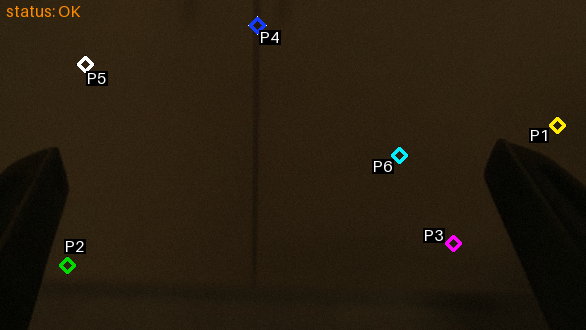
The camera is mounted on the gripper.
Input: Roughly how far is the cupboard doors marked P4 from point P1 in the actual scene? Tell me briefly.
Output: About 33.2 centimetres.
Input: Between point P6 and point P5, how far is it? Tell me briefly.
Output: About 34.6 centimetres apart.
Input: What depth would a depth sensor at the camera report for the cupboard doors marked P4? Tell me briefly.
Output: The depth is 52.8 centimetres.
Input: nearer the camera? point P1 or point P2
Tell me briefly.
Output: Point P1, it seems.
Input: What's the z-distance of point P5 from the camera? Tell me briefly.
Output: Looks like 54.9 centimetres.
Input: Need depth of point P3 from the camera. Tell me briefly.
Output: Its depth is about 74.0 centimetres.
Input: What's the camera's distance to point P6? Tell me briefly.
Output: Point P6 sits about 64.0 centimetres away.
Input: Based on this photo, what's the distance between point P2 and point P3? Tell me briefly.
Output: 51.7 centimetres
